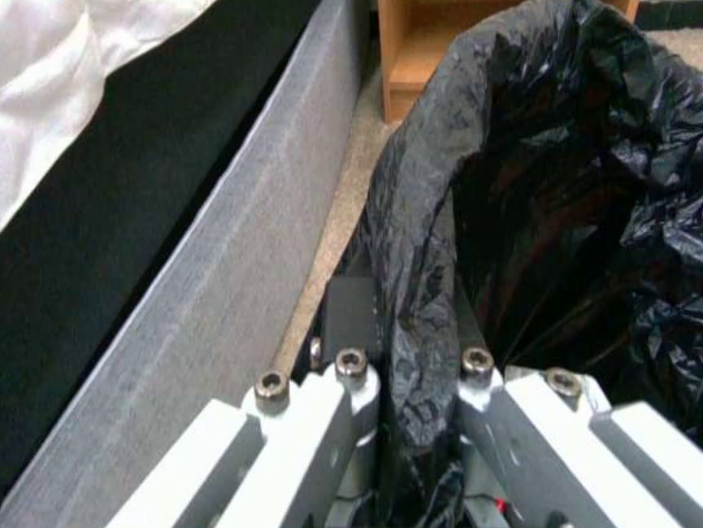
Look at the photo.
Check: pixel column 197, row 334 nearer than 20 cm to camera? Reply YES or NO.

NO

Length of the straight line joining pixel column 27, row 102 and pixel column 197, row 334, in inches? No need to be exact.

about 8 in

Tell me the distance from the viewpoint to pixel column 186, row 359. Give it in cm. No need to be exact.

about 36 cm

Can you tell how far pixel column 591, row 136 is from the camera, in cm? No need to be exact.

about 17 cm

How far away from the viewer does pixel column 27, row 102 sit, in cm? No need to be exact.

about 19 cm

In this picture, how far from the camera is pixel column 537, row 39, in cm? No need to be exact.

about 14 cm

